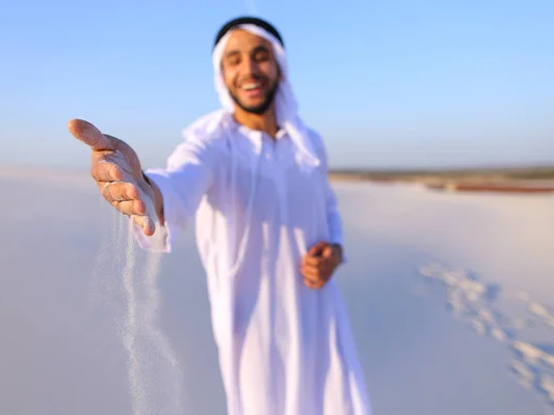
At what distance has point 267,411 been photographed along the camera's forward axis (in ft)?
4.03

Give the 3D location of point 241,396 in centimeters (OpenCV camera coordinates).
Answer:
(-9, 51, 125)

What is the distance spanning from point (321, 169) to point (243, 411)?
0.73 metres

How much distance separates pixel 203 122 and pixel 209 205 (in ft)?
0.83

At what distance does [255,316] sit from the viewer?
1245 millimetres

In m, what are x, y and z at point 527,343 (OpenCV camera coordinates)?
(1.48, 0.81, 2.73)

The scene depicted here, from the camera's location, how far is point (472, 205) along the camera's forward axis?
27.1ft

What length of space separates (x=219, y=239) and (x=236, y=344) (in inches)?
11.3

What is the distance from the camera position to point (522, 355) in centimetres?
260

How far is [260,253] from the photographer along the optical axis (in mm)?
1263

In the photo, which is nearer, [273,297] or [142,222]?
[142,222]

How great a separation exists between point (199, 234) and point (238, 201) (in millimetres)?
157

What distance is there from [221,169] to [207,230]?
0.17m

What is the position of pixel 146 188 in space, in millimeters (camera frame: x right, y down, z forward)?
(-233, -34, 831)

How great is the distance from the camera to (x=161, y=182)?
0.94 m

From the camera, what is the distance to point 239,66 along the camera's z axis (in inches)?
52.5

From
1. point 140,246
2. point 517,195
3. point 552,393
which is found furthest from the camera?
point 517,195

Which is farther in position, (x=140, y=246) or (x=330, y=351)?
(x=330, y=351)

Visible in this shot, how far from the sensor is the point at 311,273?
4.19 feet

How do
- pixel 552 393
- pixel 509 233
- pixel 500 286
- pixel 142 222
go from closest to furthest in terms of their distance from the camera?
pixel 142 222 → pixel 552 393 → pixel 500 286 → pixel 509 233

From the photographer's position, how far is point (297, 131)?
1.35m

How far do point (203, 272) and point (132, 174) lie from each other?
2.85m

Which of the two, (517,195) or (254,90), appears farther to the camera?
(517,195)
